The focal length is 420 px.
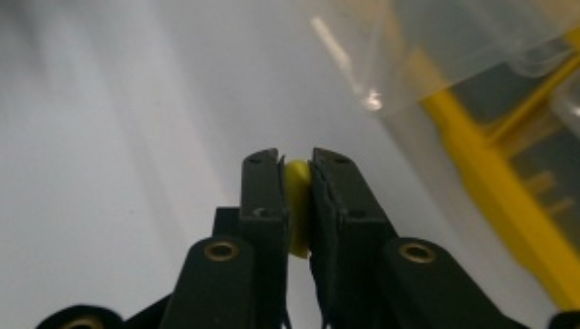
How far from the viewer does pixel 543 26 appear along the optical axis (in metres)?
0.160

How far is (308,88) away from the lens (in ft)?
0.904

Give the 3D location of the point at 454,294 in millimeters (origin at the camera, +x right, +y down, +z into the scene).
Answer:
(23, 18, 62)

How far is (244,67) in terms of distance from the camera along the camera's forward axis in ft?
0.923

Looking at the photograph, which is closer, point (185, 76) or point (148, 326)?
point (148, 326)

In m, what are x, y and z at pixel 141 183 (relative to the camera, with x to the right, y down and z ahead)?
(-0.091, 0.012, 0.252)

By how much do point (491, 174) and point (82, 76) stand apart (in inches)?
10.28

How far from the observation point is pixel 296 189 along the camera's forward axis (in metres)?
0.098

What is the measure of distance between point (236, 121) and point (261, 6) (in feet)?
0.304

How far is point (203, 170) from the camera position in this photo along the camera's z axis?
255 millimetres

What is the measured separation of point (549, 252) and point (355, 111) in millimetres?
125

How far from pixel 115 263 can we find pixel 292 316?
10.4cm

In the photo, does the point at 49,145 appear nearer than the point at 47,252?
No

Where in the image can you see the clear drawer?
(462, 6)

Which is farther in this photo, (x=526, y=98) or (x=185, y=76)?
(x=185, y=76)

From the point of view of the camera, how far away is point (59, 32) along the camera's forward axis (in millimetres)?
293

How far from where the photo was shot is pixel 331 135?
264 mm

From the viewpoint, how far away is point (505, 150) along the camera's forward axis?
22.7 cm
